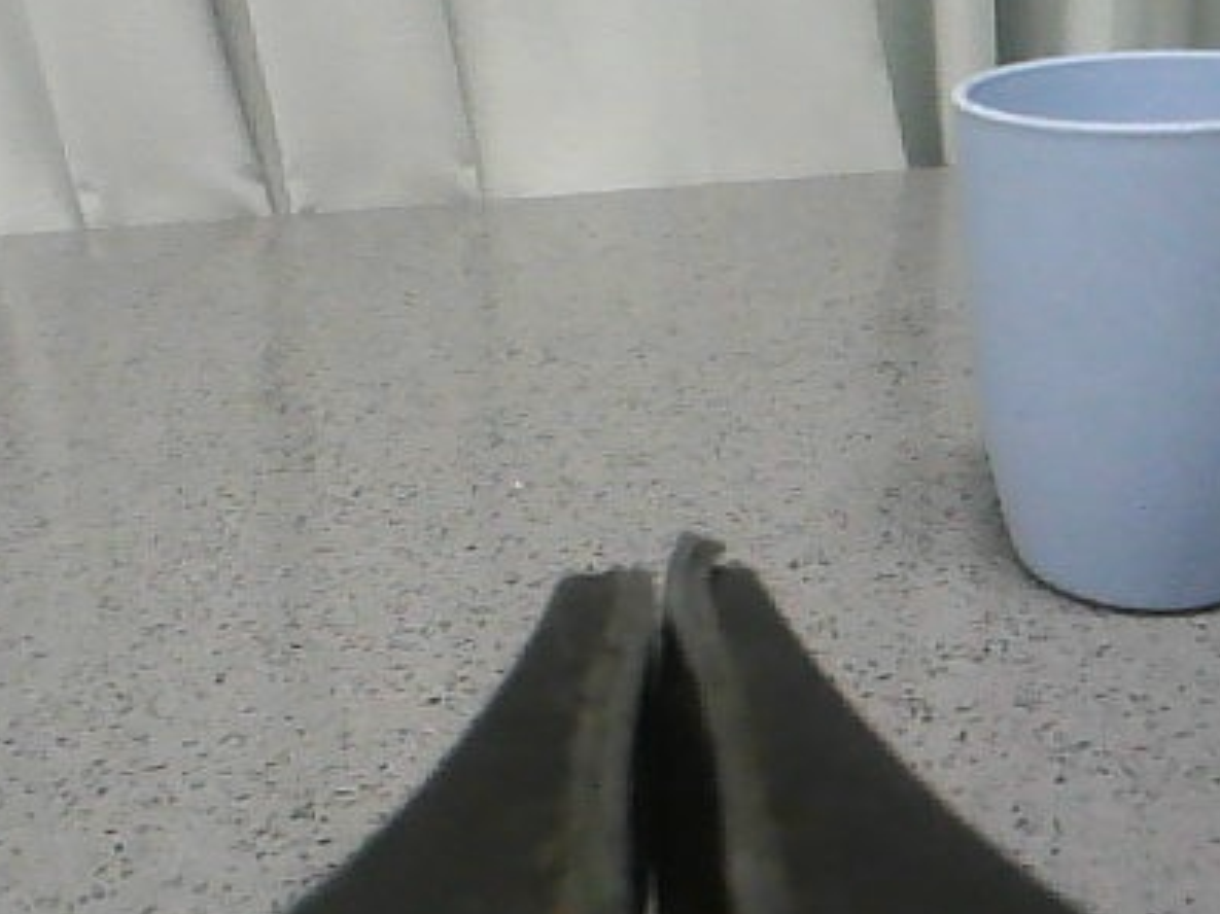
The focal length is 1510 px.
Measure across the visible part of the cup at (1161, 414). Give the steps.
Real span: about 12.1 cm
Edge pixels: (1161, 54), (1161, 609)
Span in pixels = 609 - 54 = 555 px
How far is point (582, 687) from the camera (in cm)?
9.8
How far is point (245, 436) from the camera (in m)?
0.44
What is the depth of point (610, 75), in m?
0.68
